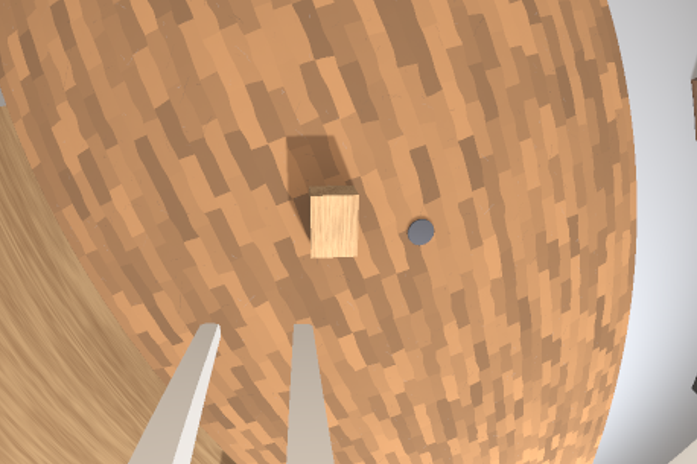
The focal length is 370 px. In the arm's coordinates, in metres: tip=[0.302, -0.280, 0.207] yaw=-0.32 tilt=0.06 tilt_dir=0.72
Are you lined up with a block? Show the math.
Block: pixel (334, 221)
Going straight down, the gripper lands at: (281, 179)
Offset right in the picture ~ 0.039 m
Offset up in the picture ~ -0.027 m
Picture right, in the arm's axes = (cos(yaw), sin(yaw)) = (cos(-0.32), sin(-0.32)) = (0.949, -0.315)
Picture up, in the arm's axes = (-sin(yaw), cos(yaw)) = (0.315, 0.949)
Move = offset right * picture right + offset up * picture up = 0.039 * (0.949, -0.315) + (-0.027) * (0.315, 0.949) = (0.029, -0.038) m
New position = tip + move = (0.302, -0.280) + (0.029, -0.038) = (0.331, -0.318) m
Length of the move = sqrt(0.029**2 + (-0.038)**2) = 0.048 m
Lined up (within 0.02 m)? 0.048 >= 0.02, so no
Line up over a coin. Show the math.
Coin: pixel (420, 232)
Going straight down, the gripper lands at: (281, 179)
Offset right in the picture ~ 0.117 m
Offset up in the picture ~ -0.050 m
Picture right, in the arm's axes = (cos(yaw), sin(yaw)) = (cos(-0.32), sin(-0.32)) = (0.949, -0.315)
Picture up, in the arm's axes = (-sin(yaw), cos(yaw)) = (0.315, 0.949)
Move = offset right * picture right + offset up * picture up = 0.117 * (0.949, -0.315) + (-0.050) * (0.315, 0.949) = (0.095, -0.084) m
New position = tip + move = (0.302, -0.280) + (0.095, -0.084) = (0.397, -0.364) m
Length of the move = sqrt(0.095**2 + (-0.084)**2) = 0.127 m
Lined up already (within 0.02 m)? 0.127 >= 0.02, so no
